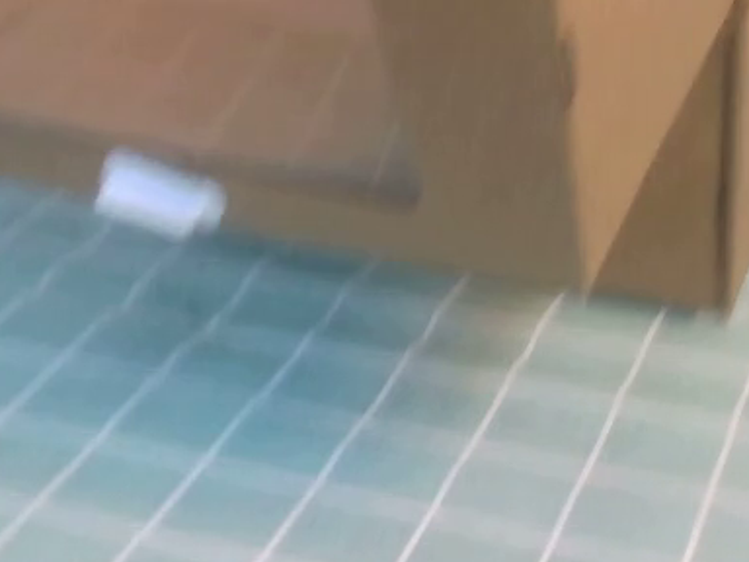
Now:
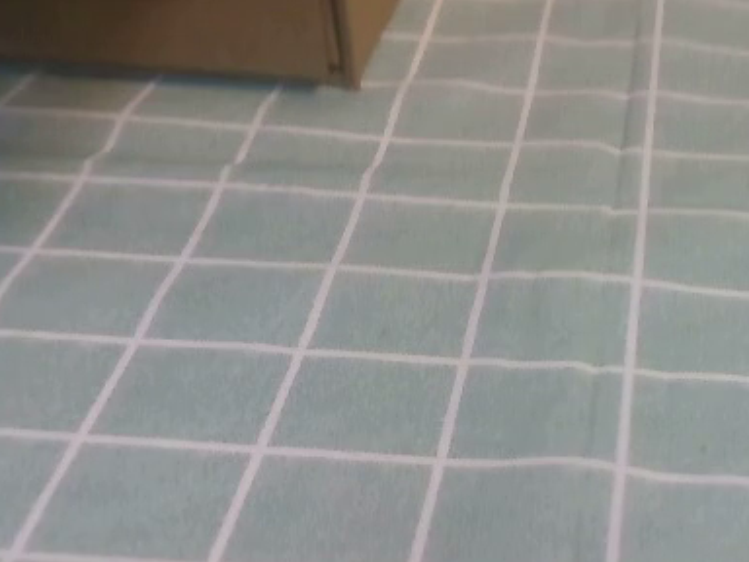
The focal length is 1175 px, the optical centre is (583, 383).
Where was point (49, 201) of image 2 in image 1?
[478, 410]
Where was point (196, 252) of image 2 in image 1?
[595, 469]
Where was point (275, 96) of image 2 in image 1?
[660, 321]
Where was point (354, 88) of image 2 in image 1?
[726, 322]
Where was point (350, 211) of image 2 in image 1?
[721, 445]
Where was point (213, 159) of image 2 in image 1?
[609, 379]
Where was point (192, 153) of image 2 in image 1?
[591, 371]
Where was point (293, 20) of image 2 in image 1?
[687, 266]
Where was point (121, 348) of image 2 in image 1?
[537, 552]
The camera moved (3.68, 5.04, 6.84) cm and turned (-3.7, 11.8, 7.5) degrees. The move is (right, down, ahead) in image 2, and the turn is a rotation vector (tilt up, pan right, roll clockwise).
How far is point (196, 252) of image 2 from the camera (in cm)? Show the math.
Match in image 1: (595, 469)
Lens distortion: small
Corrected for the turn = (595, 469) rotated by (3.7, -11.8, -7.5) degrees = (357, 408)
Parallax in x = 357 − 196 = 161 px
Pixels from centre = 357 − 583 = -226 px
Depth = (focal length × move right − pixels from centre × move ahead) ÷ parallax = (1175 × 3.68 − (-226) × 6.84) ÷ 161 = (4324 − (-1545.84)) ÷ 161 = 5869.84 ÷ 161 = 36.5 cm
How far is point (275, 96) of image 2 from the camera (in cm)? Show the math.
Match in image 1: (660, 321)
Lens distortion: small
Corrected for the turn = (660, 321) rotated by (3.7, -11.8, -7.5) degrees = (403, 250)
Parallax in y = 250 − 96 = 154 px
Pixels from centre = 250 − 383 = -133 px
Depth = (focal length × move down − pixels from centre × move ahead) ÷ parallax = (1175 × 5.04 − (-133) × 6.84) ÷ 154 = (5922 − (-909.72)) ÷ 154 = 6831.72 ÷ 154 = 44.4 cm
